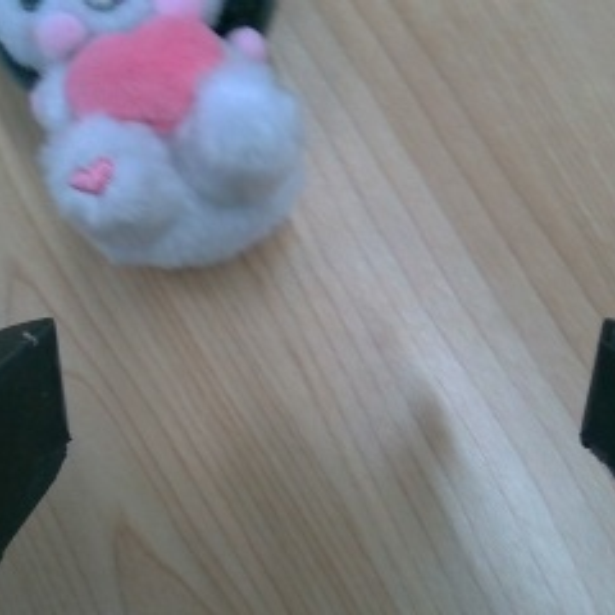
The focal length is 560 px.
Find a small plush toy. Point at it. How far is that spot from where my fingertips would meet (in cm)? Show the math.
Where the fingertips would meet: at (317, 339), depth ≈ 11.2 cm
Small plush toy: at (167, 114), depth ≈ 10.8 cm
Ahead = object depth - fingertip depth = 10.8 - 11.2 = -0.4 cm
Right of the fingertips ≈ -2.9 cm
Down from the fingertips ≈ -4.4 cm
Distance = √(ahead² + right² + down²) = √((-0.4)² + (-2.9)² + (-4.4)²) = 5.3 cm
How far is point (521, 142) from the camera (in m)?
0.157
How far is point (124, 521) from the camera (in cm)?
13.4
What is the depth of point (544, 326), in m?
0.144
